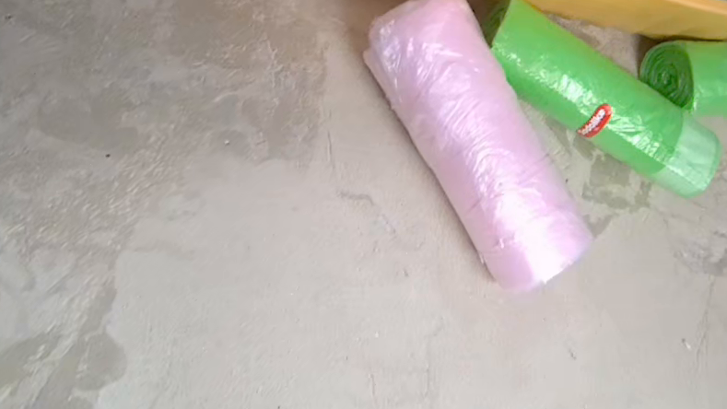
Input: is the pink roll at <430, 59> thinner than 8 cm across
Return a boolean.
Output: true
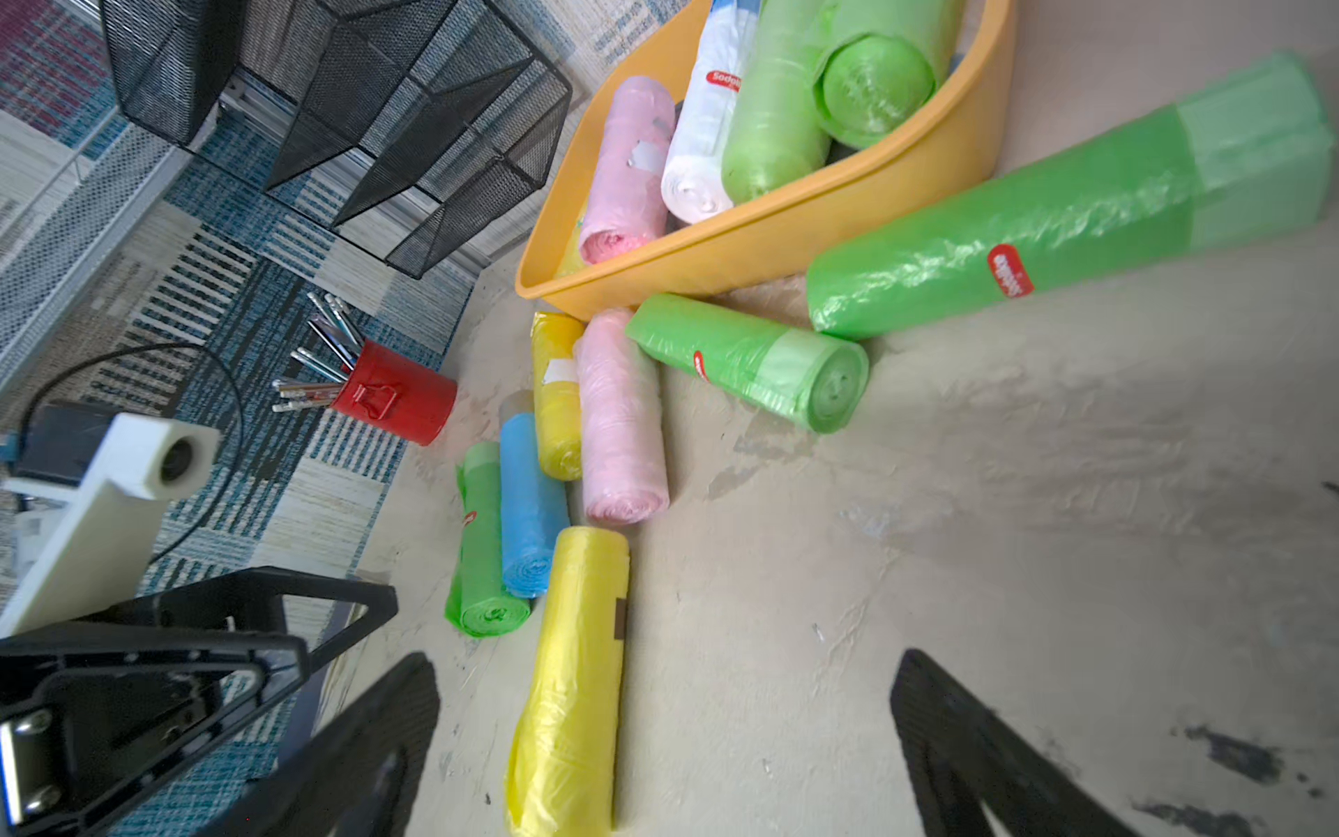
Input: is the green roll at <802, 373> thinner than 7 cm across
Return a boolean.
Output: true
